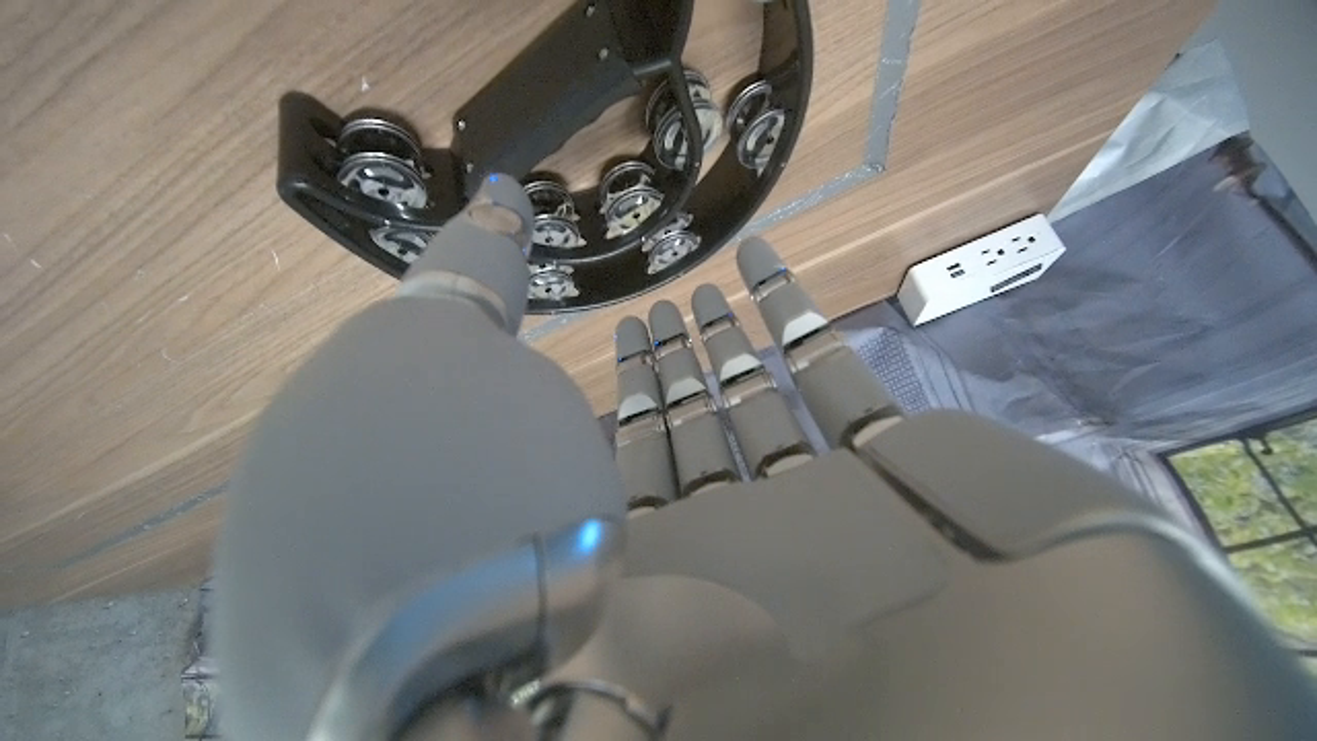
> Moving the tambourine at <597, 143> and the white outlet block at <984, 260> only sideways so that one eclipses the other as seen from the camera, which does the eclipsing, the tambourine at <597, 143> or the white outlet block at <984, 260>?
the tambourine
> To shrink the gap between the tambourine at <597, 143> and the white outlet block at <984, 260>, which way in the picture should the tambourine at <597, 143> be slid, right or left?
right
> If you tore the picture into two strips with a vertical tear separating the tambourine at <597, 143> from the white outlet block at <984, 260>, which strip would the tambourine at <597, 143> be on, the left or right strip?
left
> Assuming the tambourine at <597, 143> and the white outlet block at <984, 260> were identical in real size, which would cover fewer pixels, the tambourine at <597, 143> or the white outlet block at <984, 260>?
the white outlet block
